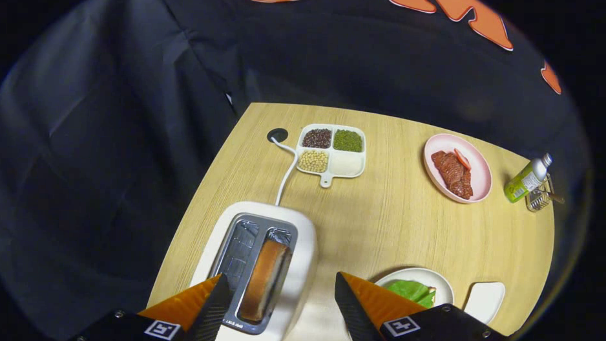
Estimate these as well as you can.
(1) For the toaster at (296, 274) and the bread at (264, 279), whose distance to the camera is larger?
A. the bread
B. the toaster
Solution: B.
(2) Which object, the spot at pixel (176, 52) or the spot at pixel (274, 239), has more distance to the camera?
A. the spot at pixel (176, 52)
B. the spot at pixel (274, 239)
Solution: A.
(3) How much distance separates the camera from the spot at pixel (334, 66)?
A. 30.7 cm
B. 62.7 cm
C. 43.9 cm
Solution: B.
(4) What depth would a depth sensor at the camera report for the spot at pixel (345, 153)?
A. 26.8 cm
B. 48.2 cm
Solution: B.
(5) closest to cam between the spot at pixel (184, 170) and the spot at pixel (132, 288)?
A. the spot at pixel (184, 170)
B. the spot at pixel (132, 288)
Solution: B.
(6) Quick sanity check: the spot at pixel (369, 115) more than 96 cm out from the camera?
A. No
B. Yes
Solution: A.
